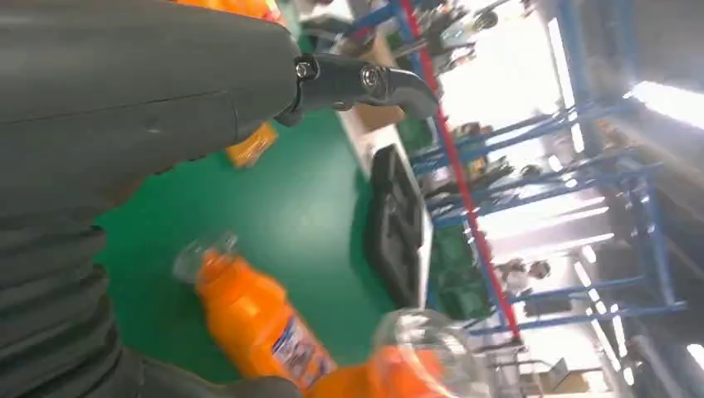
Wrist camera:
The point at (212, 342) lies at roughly 336 millimeters from the camera.
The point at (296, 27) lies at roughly 809 millimeters from the camera.
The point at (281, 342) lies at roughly 341 millimeters from the camera.
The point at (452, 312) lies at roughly 2589 millimeters from the camera.
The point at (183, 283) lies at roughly 329 millimeters from the camera.
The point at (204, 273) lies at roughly 318 millimeters from the camera.
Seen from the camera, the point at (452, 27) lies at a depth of 3255 millimeters.
